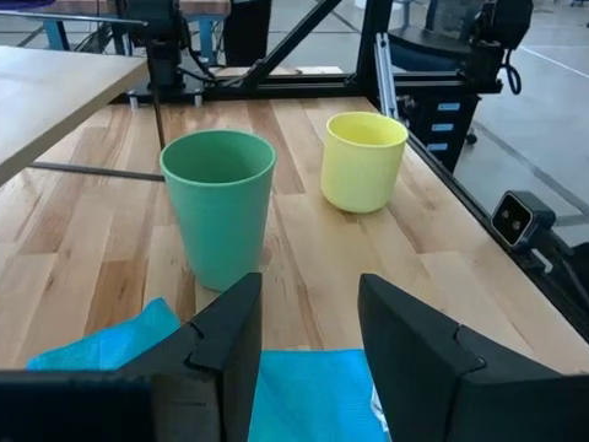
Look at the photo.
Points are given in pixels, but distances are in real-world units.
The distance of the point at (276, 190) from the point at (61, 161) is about 11.3 in.
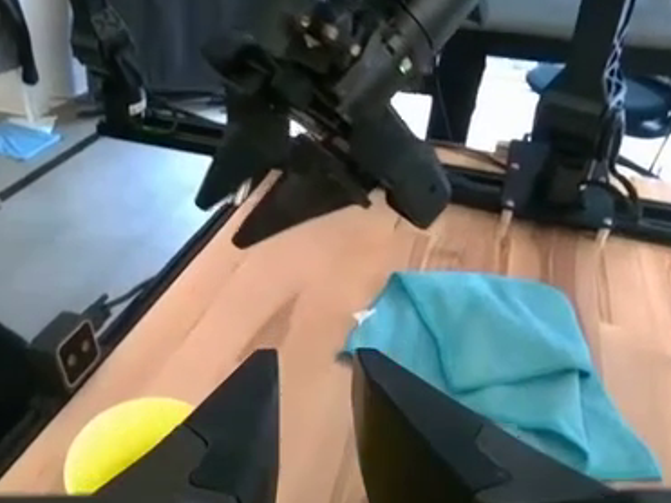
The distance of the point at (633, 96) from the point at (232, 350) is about 93.8 in.
